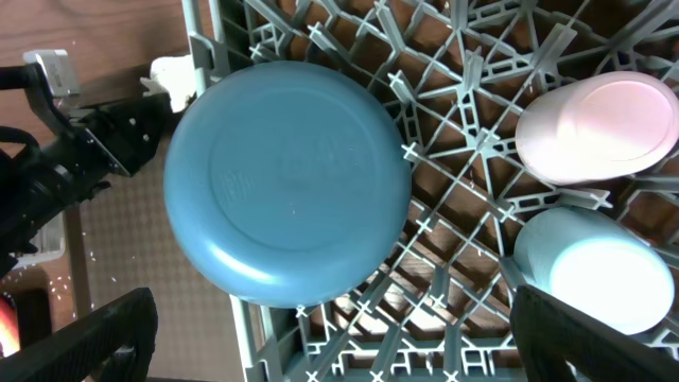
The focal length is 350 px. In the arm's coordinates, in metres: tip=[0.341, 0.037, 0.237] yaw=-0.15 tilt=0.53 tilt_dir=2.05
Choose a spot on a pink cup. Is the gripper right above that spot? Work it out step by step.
Pink cup: pixel (597, 128)
Going straight down, the gripper lands at: (421, 226)
Error right in the image ≈ 0.105 m
Error up in the image ≈ 0.068 m
Image right, in the arm's axes = (cos(yaw), sin(yaw)) = (cos(-0.15), sin(-0.15)) = (0.989, -0.149)
Image up, in the arm's axes = (-sin(yaw), cos(yaw)) = (0.149, 0.989)
Move = error right × image right + error up × image up = 0.105 × (0.989, -0.149) + 0.068 × (0.149, 0.989) = (0.114, 0.052) m
Target = tip + move = (0.341, 0.037) + (0.114, 0.052) = (0.455, 0.089) m
Distance to move = √(0.114² + 0.052²) = 0.125 m
Lined up (within 0.02 m)? 0.125 ≥ 0.02, so no
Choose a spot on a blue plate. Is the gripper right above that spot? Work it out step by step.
Blue plate: pixel (289, 169)
Going straight down, the gripper lands at: (421, 226)
Error right in the image ≈ -0.081 m
Error up in the image ≈ 0.048 m
Image right, in the arm's axes = (cos(yaw), sin(yaw)) = (cos(-0.15), sin(-0.15)) = (0.989, -0.149)
Image up, in the arm's axes = (-sin(yaw), cos(yaw)) = (0.149, 0.989)
Move = error right × image right + error up × image up = -0.081 × (0.989, -0.149) + 0.048 × (0.149, 0.989) = (-0.073, 0.060) m
Target = tip + move = (0.341, 0.037) + (-0.073, 0.060) = (0.268, 0.097) m
Distance to move = √((-0.073)² + 0.060²) = 0.094 m
Lined up (within 0.02 m)? 0.094 ≥ 0.02, so no
